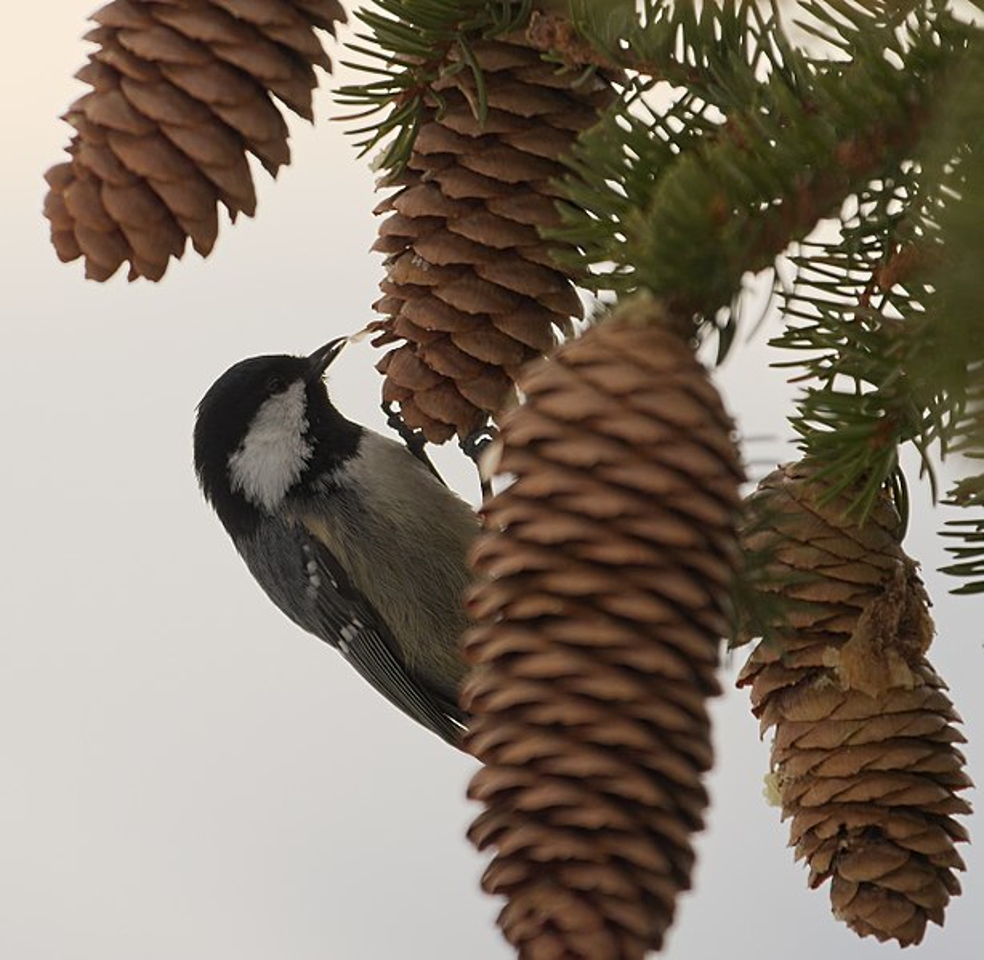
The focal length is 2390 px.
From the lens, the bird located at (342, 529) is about 13.8 inches away.
